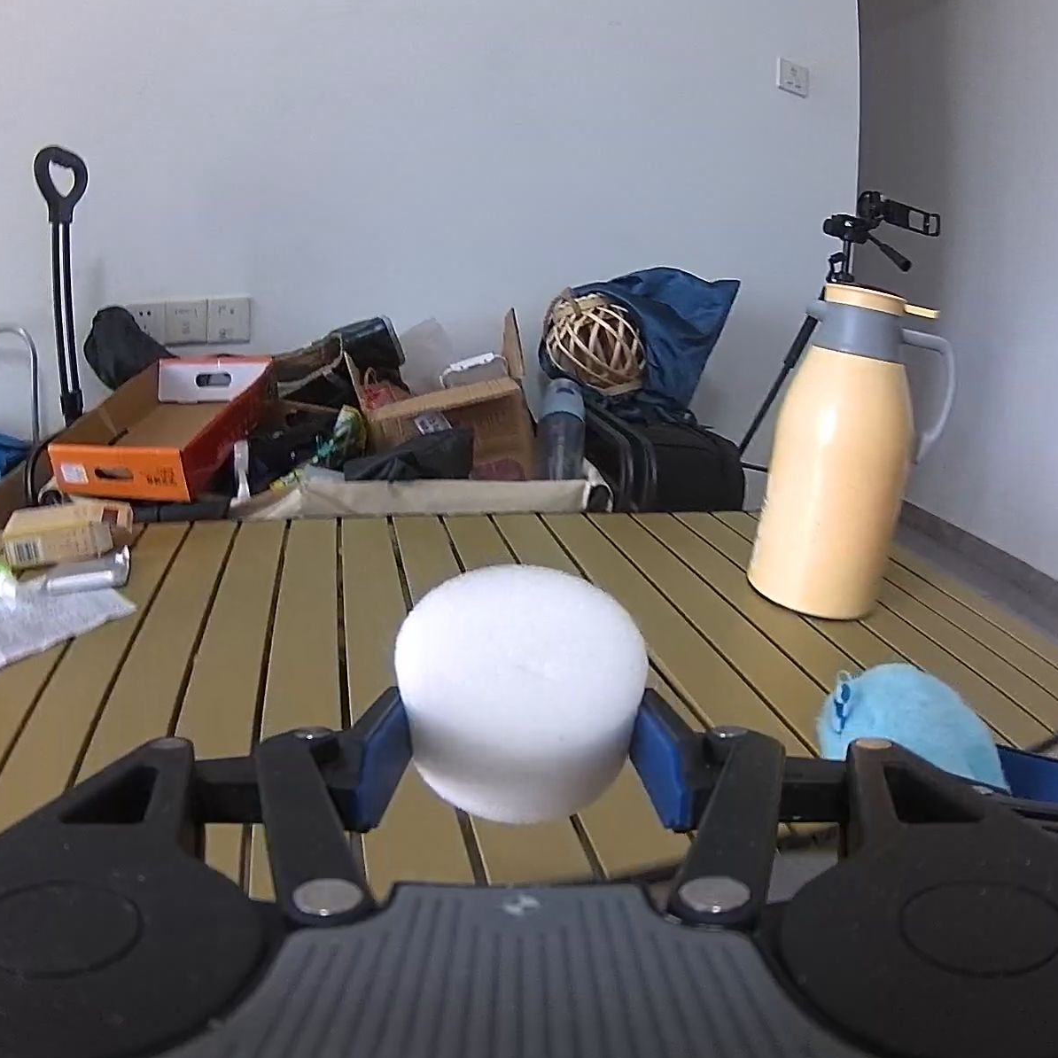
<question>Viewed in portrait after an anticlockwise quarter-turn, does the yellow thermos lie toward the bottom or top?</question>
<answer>Top</answer>
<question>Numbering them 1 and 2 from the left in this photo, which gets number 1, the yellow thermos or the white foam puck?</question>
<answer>The white foam puck</answer>
